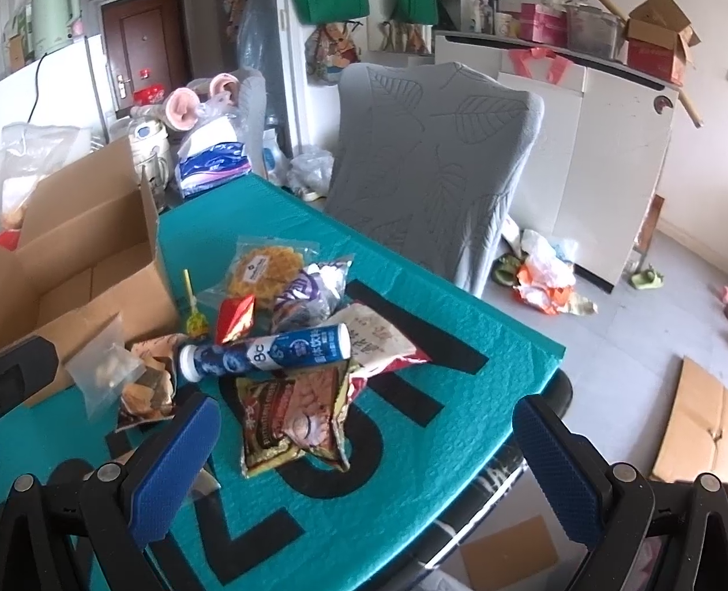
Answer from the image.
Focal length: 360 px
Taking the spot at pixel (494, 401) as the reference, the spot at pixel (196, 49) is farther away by 2422 millimeters.
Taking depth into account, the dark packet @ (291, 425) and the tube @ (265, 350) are 76 millimeters apart.
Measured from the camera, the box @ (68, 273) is 405 millimeters away.
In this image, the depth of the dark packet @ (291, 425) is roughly 209 millimeters.
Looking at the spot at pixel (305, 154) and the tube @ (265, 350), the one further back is the spot at pixel (305, 154).
